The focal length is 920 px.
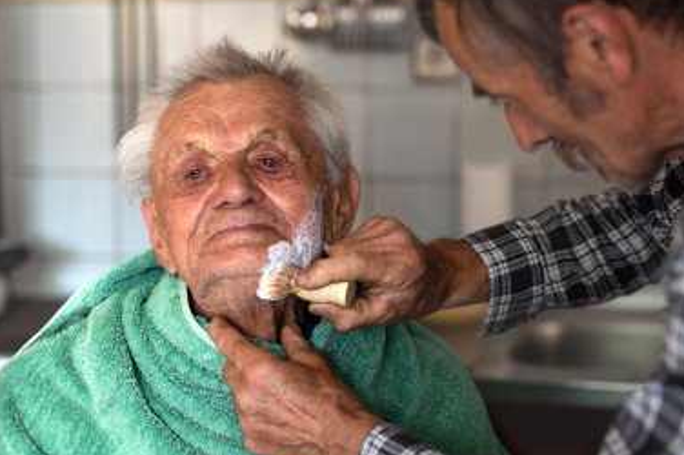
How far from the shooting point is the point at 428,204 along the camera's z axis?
265 centimetres

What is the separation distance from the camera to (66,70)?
278 centimetres

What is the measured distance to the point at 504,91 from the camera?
3.01 ft

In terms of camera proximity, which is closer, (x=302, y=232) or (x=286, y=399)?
(x=286, y=399)

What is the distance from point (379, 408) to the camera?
1326 mm

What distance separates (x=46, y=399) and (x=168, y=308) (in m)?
0.20

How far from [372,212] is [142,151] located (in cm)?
135

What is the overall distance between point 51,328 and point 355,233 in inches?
20.1

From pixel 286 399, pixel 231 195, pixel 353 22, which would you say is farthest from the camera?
pixel 353 22

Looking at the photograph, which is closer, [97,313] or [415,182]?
[97,313]

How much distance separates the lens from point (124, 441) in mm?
1225

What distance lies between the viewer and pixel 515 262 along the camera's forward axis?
53.2 inches

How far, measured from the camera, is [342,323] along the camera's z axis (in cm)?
120

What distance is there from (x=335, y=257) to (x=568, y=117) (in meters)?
0.37

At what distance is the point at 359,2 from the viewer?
8.19 feet

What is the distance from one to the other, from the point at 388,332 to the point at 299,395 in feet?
1.34

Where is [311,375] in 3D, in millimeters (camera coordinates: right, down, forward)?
(-34, 169, 1050)

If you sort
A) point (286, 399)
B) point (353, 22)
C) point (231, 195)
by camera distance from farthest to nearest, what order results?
point (353, 22) > point (231, 195) > point (286, 399)

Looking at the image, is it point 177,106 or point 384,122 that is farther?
point 384,122

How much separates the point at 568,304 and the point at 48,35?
6.49ft

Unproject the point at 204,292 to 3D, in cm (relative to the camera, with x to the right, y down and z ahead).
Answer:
(-19, 9, 128)

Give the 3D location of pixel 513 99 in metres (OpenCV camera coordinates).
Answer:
(0.17, -0.13, 0.92)

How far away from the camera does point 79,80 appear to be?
2.78m
